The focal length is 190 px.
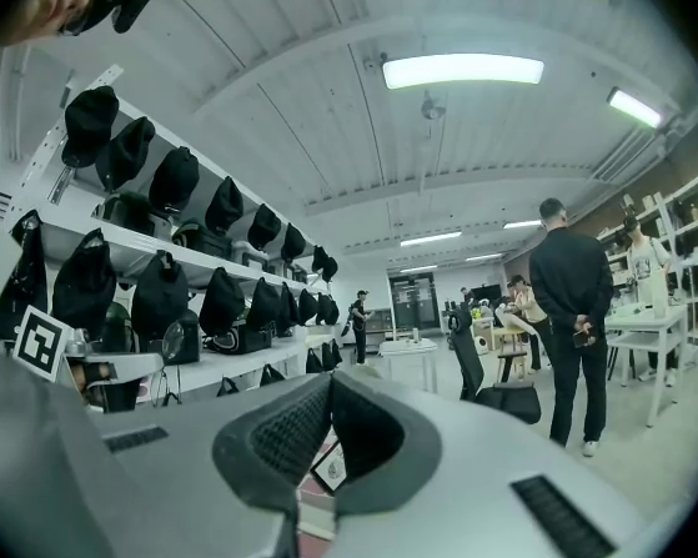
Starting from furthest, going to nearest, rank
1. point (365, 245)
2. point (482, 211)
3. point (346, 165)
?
point (365, 245) → point (482, 211) → point (346, 165)

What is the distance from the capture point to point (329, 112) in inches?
52.82

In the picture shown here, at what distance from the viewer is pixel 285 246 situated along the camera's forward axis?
112.3 cm

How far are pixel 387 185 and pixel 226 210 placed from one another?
2.31 metres

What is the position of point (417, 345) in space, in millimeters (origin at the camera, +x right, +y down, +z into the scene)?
(828, 784, 2132)

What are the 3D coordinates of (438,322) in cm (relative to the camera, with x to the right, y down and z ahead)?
(236.6, 113.1, 467.0)

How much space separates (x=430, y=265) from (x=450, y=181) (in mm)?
2820

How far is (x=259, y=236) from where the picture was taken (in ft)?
2.81

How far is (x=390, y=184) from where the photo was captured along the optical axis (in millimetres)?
2423

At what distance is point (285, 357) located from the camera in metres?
0.96

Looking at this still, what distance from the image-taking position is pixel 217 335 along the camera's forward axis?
0.59 metres

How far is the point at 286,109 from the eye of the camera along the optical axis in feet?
4.03

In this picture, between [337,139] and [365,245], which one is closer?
[337,139]

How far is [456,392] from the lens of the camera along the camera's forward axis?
2.12m

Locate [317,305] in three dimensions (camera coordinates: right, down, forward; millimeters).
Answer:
(-214, 181, 1271)

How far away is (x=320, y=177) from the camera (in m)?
2.19

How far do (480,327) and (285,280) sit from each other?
4449mm

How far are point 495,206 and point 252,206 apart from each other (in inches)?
158.77

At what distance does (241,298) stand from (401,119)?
2008 millimetres

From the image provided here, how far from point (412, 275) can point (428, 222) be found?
5.626 ft

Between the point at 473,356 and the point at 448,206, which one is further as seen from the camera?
the point at 448,206

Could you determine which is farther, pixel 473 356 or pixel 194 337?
pixel 473 356

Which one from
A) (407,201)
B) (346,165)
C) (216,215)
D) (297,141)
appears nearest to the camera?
(216,215)
